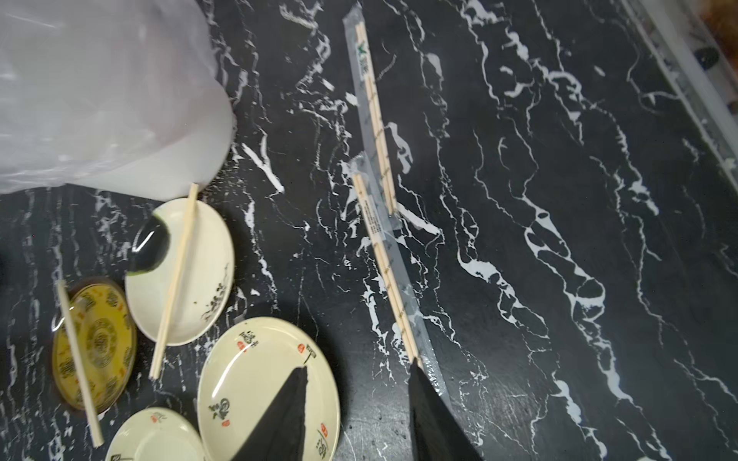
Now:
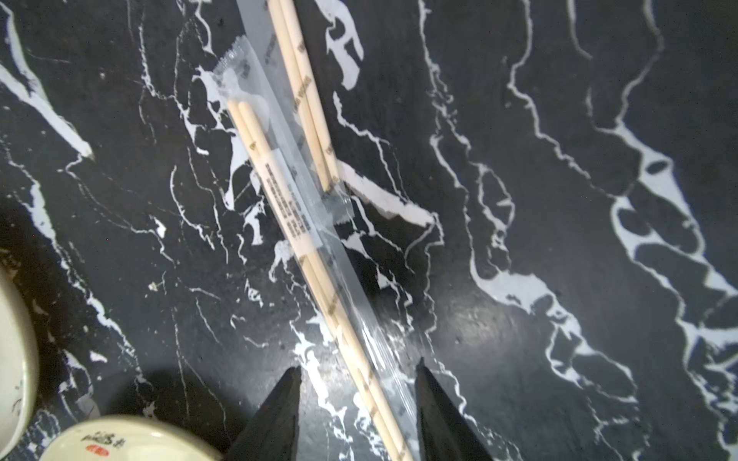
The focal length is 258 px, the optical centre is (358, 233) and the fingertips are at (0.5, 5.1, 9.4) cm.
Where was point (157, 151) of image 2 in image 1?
[314, 192]
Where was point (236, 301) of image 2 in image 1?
[337, 265]
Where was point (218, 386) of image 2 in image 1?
[317, 314]
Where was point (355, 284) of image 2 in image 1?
[400, 260]
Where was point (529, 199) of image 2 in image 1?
[485, 225]
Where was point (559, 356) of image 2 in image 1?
[504, 307]
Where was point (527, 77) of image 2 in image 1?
[482, 174]
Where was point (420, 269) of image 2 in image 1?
[432, 255]
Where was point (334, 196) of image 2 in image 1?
[394, 217]
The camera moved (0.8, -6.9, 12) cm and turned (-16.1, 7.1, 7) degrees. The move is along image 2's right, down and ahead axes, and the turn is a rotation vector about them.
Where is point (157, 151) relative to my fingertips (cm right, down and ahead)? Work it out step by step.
Match in image 1: (314, 192)
Lens distortion: small
With the camera's turn undone = (314, 192) rotated by (16.1, -7.1, -7) degrees = (264, 118)
Parallax in x = 264 - 157 = 107 px
Pixels from centre = 264 - 358 = -94 px
Depth = (focal length * move right - pixels from centre * move ahead) / parallax = (258 * 0.8 - (-94) * 12) / 107 = (206.4 - (-1128)) / 107 = 1334.4 / 107 = 12.5 cm
Right of the camera ≈ -9.7 cm
Down from the camera ≈ -3.7 cm
From the fingertips = (right, down, depth) - fingertips = (-9.7, -3.7, 12.5) - (0.5, 5.1, 9.4) = (-10.2, -8.8, 3.1) cm
Between the fingers? no
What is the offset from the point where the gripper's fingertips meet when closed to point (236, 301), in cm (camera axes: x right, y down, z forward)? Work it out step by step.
Match in image 1: (337, 265)
Lens distortion: small
With the camera's turn undone = (337, 265) rotated by (16.1, -7.1, -7) degrees = (304, 196)
Parallax in y = 196 - 301 = -105 px
Pixels from centre = 196 - 233 = -37 px
Depth = (focal length * move down - pixels from centre * move ahead) / parallax = (258 * (-6.9) - (-37) * 12) / (-105) = (-1780.2 - (-444)) / (-105) = -1336.2 / (-105) = 12.7 cm
Right of the camera ≈ -6.0 cm
Down from the camera ≈ 3.1 cm
From the fingertips = (right, down, depth) - fingertips = (-6.0, 3.1, 12.7) - (0.5, 5.1, 9.4) = (-6.5, -2.0, 3.3) cm
Between the fingers? no
